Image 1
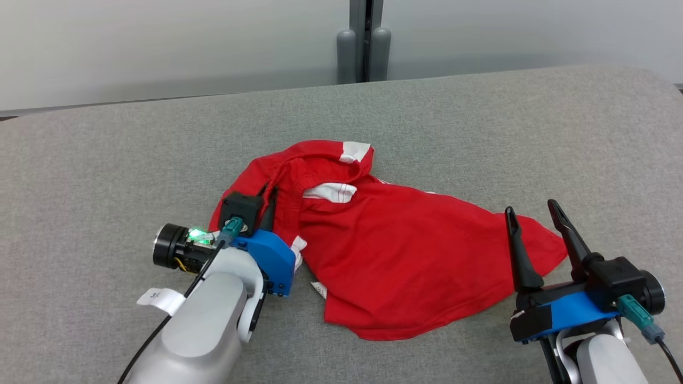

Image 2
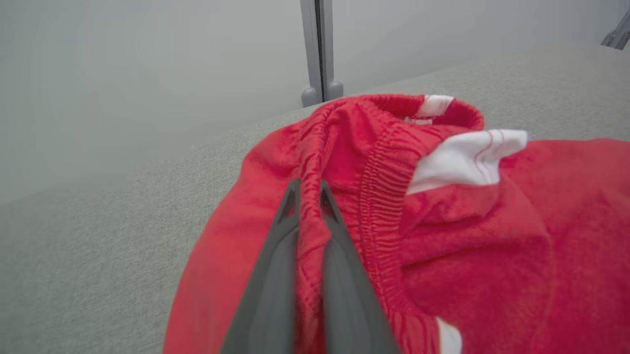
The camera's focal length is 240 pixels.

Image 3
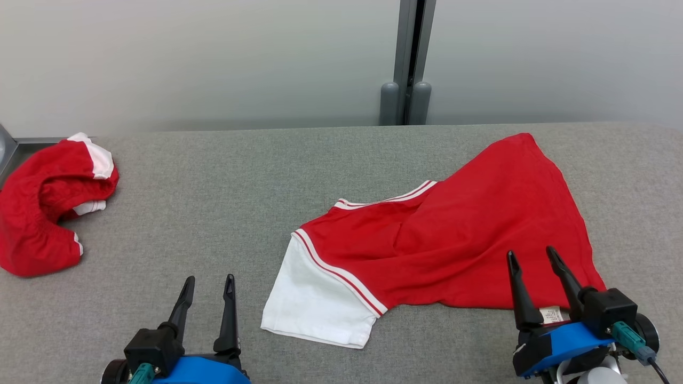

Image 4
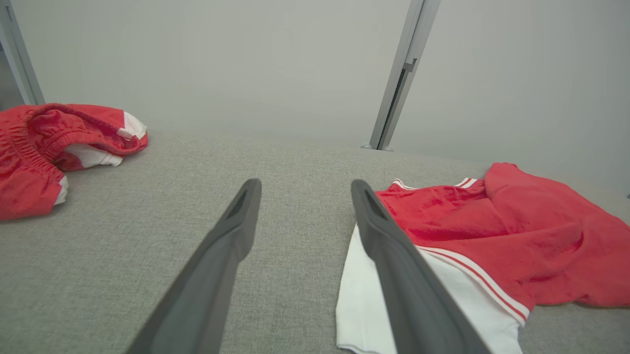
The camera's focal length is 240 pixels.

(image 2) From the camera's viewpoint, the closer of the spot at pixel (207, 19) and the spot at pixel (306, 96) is the spot at pixel (207, 19).
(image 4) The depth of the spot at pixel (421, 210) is 27.8 cm.
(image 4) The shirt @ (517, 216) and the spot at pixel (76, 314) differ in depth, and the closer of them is the spot at pixel (76, 314).
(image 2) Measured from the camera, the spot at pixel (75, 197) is 24.6 cm away.
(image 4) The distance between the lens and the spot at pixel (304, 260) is 21.2 cm.
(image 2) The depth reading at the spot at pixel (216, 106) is 54.9 cm.
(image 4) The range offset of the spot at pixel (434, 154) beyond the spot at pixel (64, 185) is 55.6 cm.
